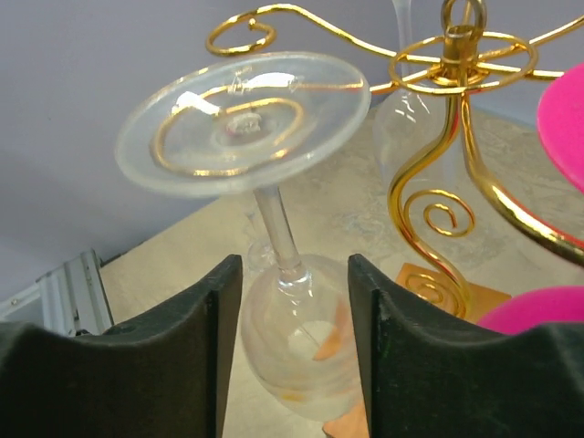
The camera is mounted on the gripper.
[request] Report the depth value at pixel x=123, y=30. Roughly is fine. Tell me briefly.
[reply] About 0.48 metres.
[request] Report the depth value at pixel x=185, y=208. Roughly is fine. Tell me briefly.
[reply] About 0.67 metres.
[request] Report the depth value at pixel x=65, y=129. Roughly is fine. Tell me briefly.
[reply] About 0.51 metres.
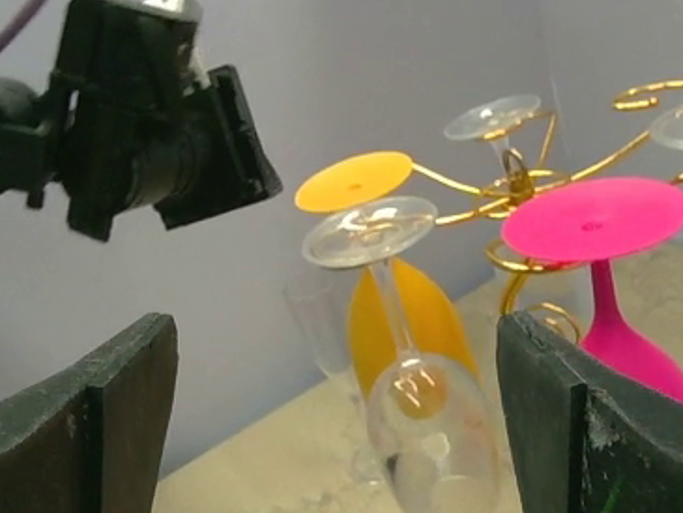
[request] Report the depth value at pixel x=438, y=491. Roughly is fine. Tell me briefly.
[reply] About 0.39 metres.
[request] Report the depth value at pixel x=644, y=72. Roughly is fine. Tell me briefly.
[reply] About 0.88 metres.
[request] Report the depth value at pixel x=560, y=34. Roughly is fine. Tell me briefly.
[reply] About 0.97 metres.
